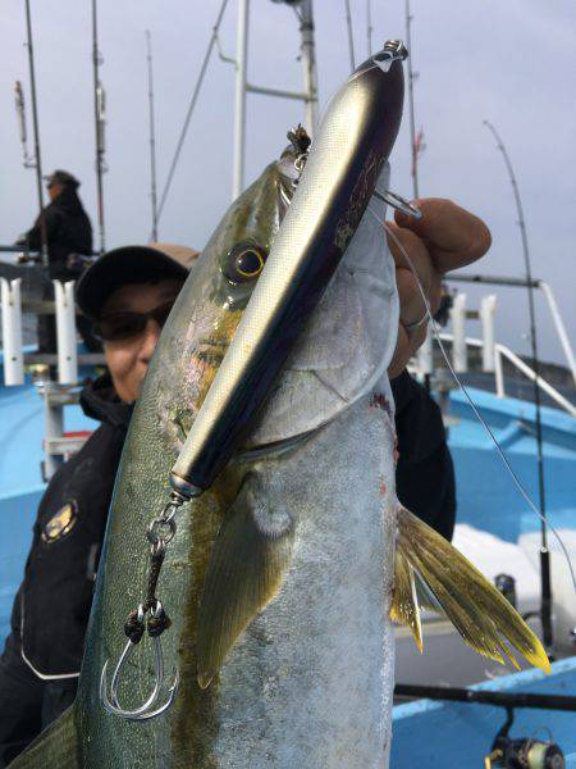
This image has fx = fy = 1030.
- The rod holder at 65,332 or the black cap at 131,272, farther from camera?
a: the black cap b: the rod holder
- b
- Along whichever side is longest, how long is the black sunglasses?
a: 0.4 feet b: 0.2 feet c: 0.1 feet
- a
- From the image, estimate how long the rod holder at 65,332 really is.
a: 0.3 feet b: 0.5 feet c: 0.8 feet
- c
